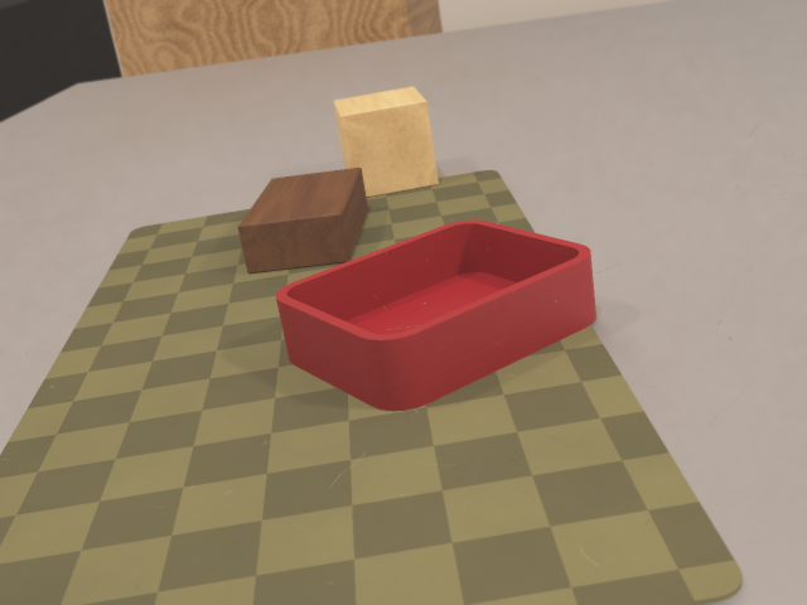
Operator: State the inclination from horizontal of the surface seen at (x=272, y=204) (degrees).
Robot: 0
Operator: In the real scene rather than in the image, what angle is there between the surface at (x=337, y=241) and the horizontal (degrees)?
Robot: 90
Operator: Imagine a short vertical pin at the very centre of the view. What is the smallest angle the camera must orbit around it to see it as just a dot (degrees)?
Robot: 68
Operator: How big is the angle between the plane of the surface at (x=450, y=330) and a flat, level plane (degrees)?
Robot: 90
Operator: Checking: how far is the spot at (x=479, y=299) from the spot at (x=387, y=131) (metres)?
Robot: 0.26
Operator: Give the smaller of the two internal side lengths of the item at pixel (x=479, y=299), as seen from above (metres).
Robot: 0.08
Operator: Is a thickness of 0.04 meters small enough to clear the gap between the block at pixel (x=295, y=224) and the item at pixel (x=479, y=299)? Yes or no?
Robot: Yes.
